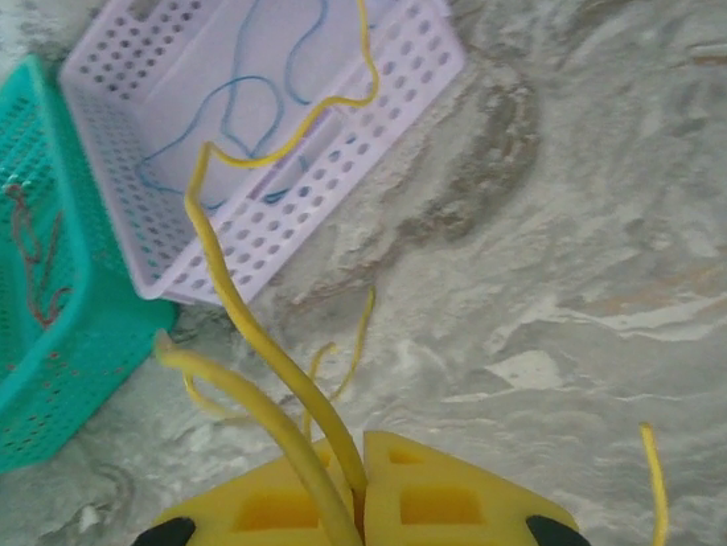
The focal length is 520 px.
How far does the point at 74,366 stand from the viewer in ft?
1.166

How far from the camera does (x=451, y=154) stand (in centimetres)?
32.3

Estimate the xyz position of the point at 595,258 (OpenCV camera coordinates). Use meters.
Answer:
(0.116, -0.007, 0.260)

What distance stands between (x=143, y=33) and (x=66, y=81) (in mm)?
88

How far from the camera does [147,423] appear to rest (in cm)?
39.9

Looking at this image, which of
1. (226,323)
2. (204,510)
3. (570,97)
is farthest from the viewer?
(226,323)

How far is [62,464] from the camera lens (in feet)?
1.448

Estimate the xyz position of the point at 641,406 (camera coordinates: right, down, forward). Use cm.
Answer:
(12.3, 5.9, 23.1)

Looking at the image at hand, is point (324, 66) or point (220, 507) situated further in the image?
point (324, 66)

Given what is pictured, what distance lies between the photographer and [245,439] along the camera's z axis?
34.3cm

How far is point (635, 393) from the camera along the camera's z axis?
234 millimetres

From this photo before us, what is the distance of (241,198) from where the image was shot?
11.42 inches

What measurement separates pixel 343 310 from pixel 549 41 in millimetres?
207

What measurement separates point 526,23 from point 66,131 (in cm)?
36.7

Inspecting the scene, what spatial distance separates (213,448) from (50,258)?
336 millimetres

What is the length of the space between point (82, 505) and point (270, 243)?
0.275 metres

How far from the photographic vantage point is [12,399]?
32.2 centimetres

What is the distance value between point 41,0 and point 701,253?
1.891 ft

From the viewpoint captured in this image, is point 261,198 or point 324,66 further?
point 324,66

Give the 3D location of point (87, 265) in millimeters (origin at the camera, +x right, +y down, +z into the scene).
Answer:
(-171, -5, 315)

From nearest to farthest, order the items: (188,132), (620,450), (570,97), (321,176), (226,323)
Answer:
1. (620,450)
2. (570,97)
3. (321,176)
4. (226,323)
5. (188,132)

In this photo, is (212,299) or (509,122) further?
(212,299)

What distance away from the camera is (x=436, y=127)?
335 millimetres
